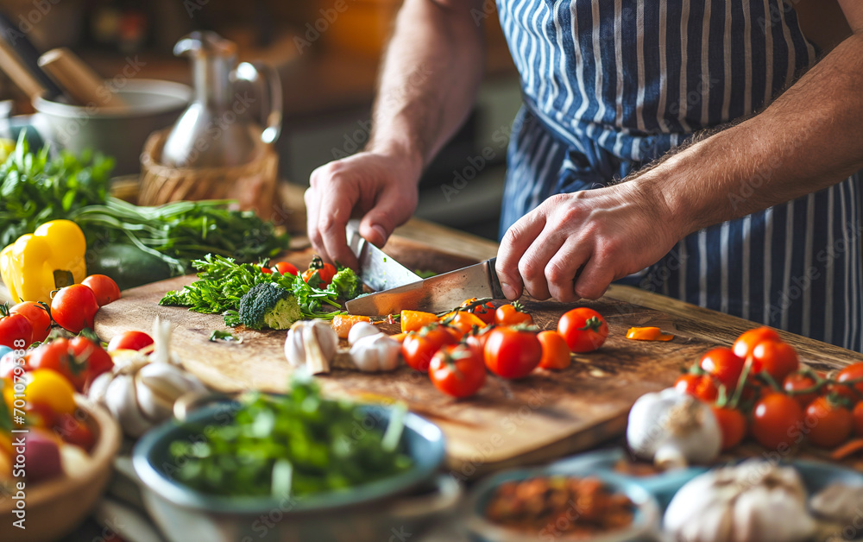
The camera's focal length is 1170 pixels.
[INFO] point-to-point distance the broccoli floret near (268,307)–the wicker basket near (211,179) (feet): 1.4
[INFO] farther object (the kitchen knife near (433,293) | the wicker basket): wicker basket
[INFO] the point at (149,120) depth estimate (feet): 5.4
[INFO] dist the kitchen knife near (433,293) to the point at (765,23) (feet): 1.5
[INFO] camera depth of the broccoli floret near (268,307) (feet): 3.7
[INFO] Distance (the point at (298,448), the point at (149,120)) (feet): 3.1
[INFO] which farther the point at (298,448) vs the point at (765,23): point at (765,23)
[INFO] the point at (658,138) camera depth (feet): 4.3
